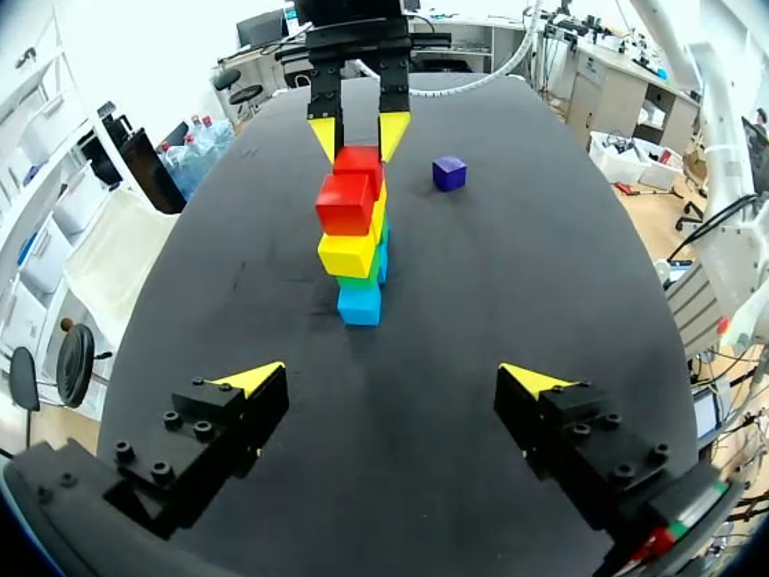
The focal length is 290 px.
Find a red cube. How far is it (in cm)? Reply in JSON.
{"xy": [344, 204], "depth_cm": 17.3}
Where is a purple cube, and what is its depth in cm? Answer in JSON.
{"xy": [449, 170], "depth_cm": 32.3}
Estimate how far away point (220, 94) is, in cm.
209.0
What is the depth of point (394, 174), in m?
0.377
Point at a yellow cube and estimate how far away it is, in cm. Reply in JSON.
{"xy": [347, 255], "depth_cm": 18.8}
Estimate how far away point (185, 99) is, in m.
1.744
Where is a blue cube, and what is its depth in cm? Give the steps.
Position in the image: (356, 303)
Edges: (337, 305), (380, 305)
Size in the image = 380 − 337 = 43 px
Physical size ≈ 3.5 cm
Distance from the camera = focal length × physical size ÷ size in the image = 290 × 3.5 ÷ 43 = 23.6 cm
